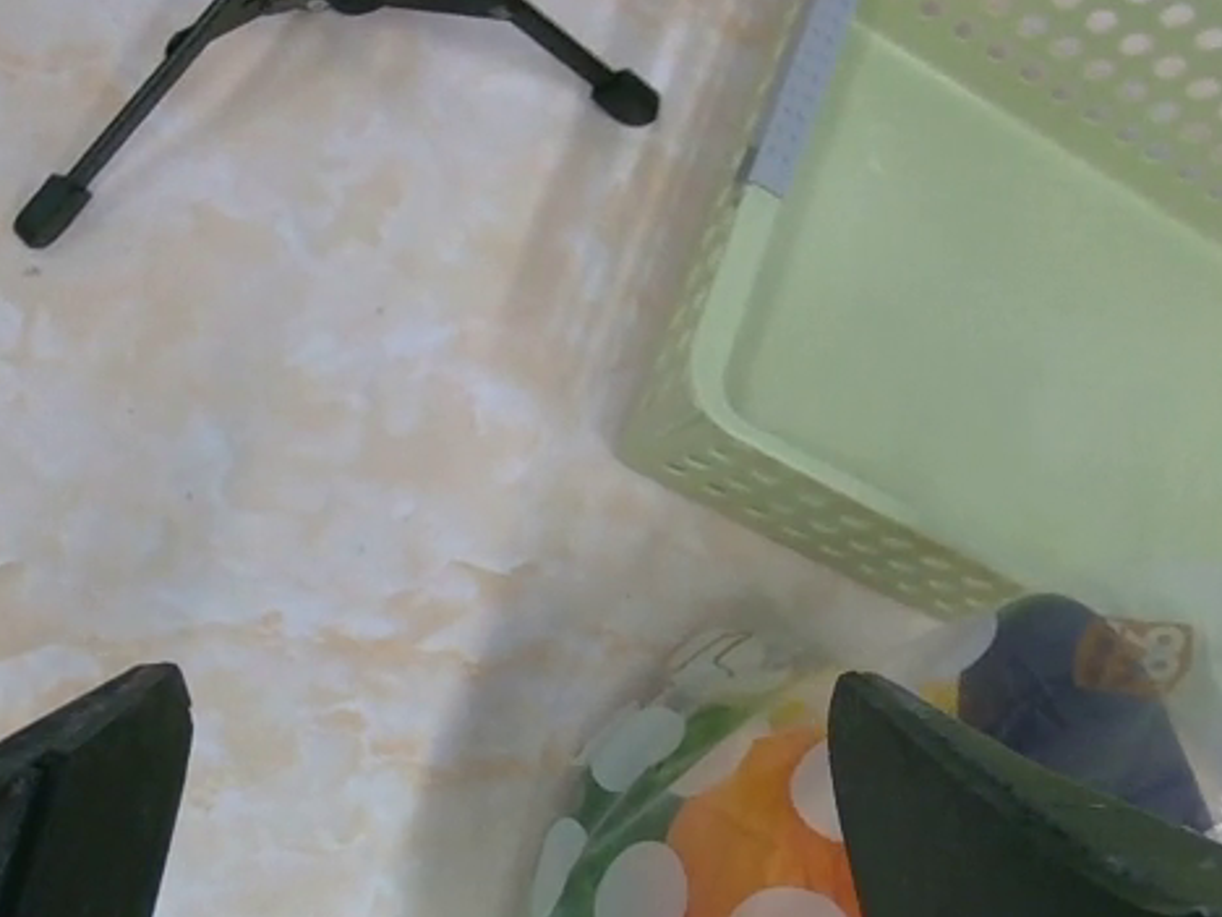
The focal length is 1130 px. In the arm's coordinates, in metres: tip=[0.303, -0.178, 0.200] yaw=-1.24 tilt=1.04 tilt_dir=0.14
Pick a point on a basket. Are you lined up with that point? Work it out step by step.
Basket: pixel (1113, 301)
Spot straight below the gripper: (295, 708)
Error right in the image ≈ 0.302 m
Error up in the image ≈ 0.154 m
Image right, in the arm's axes = (cos(yaw), sin(yaw)) = (cos(-1.24), sin(-1.24)) = (0.325, -0.946)
Image up, in the arm's axes = (-sin(yaw), cos(yaw)) = (0.946, 0.325)
Move = error right × image right + error up × image up = 0.302 × (0.325, -0.946) + 0.154 × (0.946, 0.325) = (0.244, -0.236) m
New position = tip + move = (0.303, -0.178) + (0.244, -0.236) = (0.547, -0.414) m
Length of the move = √(0.244² + (-0.236)²) = 0.339 m
Lined up (within 0.02 m)? 0.339 ≥ 0.02, so no
